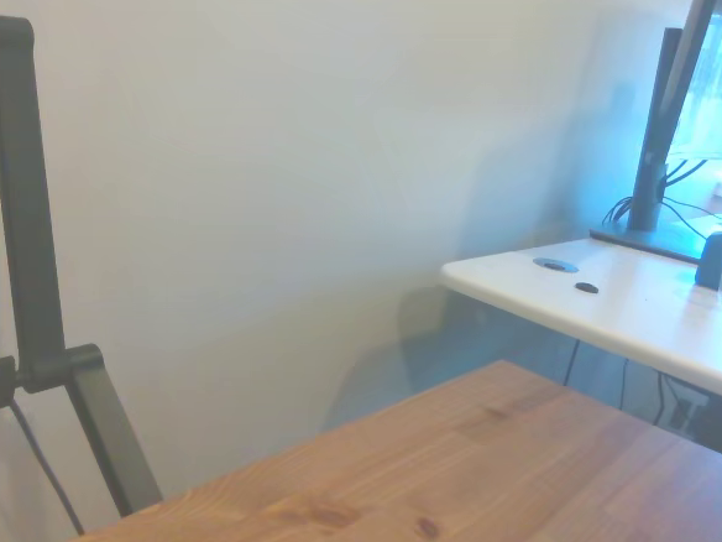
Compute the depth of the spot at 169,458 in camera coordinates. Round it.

Estimated at 0.78 m.

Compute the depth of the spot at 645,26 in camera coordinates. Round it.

Estimated at 1.32 m.

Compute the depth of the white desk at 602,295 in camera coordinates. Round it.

Estimated at 0.95 m.

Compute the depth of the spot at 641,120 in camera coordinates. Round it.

Estimated at 1.44 m.

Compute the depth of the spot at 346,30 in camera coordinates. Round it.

Estimated at 0.78 m.

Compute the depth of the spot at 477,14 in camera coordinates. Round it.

Estimated at 0.95 m.

